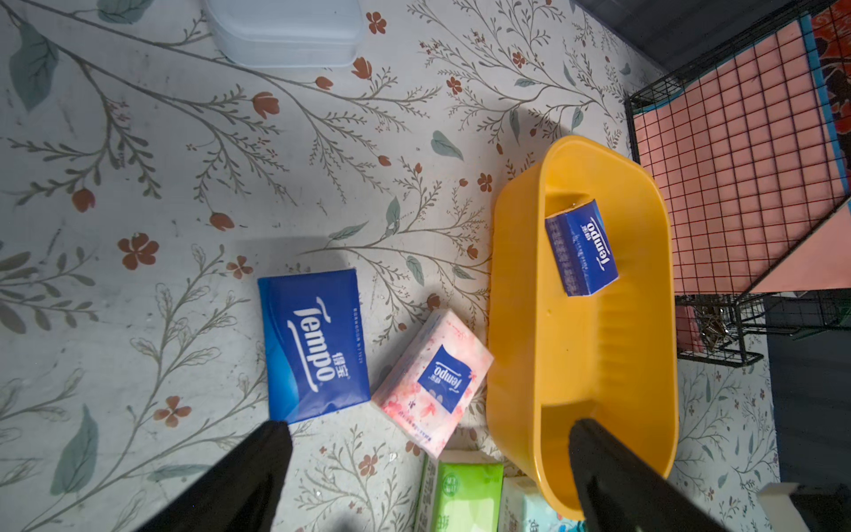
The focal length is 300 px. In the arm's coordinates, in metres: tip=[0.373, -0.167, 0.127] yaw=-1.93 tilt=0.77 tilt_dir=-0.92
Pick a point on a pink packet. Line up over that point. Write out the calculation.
Pink packet: pixel (427, 390)
Spot straight below the gripper: (357, 383)
Offset right in the picture ≈ 0.044 m
Offset up in the picture ≈ -0.008 m
Picture right, in the arm's axes = (cos(yaw), sin(yaw)) = (cos(-1.93), sin(-1.93)) = (-0.352, -0.936)
Picture up, in the arm's axes = (-sin(yaw), cos(yaw)) = (0.936, -0.352)
Move = offset right * picture right + offset up * picture up = 0.044 * (-0.352, -0.936) + (-0.008) * (0.936, -0.352) = (-0.023, -0.038) m
Goal = tip + move = (0.373, -0.167) + (-0.023, -0.038) = (0.350, -0.205) m
Distance to move = sqrt((-0.023)^2 + (-0.038)^2) = 0.044 m
Lined up before moving (within 0.02 m)? 0.044 >= 0.02, so no
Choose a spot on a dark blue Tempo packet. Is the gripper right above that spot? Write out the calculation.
Dark blue Tempo packet: pixel (311, 305)
Spot straight below the gripper: (357, 383)
Offset right in the picture ≈ -0.027 m
Offset up in the picture ≈ 0.040 m
Picture right, in the arm's axes = (cos(yaw), sin(yaw)) = (cos(-1.93), sin(-1.93)) = (-0.352, -0.936)
Picture up, in the arm's axes = (-sin(yaw), cos(yaw)) = (0.936, -0.352)
Move = offset right * picture right + offset up * picture up = -0.027 * (-0.352, -0.936) + 0.040 * (0.936, -0.352) = (0.047, 0.011) m
Goal = tip + move = (0.373, -0.167) + (0.047, 0.011) = (0.420, -0.156) m
Distance to move = sqrt(0.047^2 + 0.011^2) = 0.048 m
Lined up (within 0.02 m)? 0.048 >= 0.02, so no
